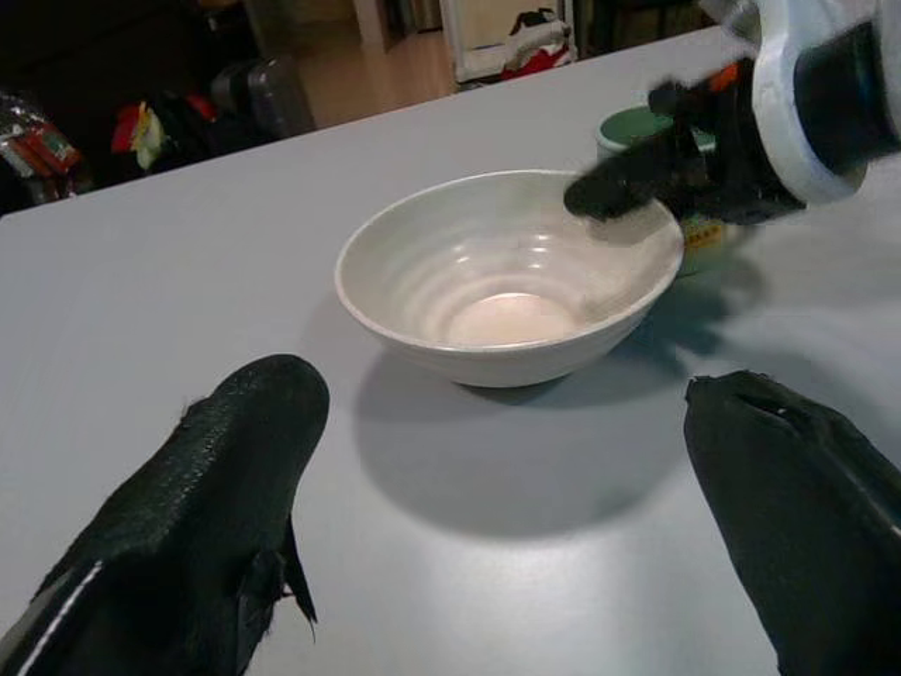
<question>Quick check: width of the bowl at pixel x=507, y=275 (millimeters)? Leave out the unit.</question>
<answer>145</answer>
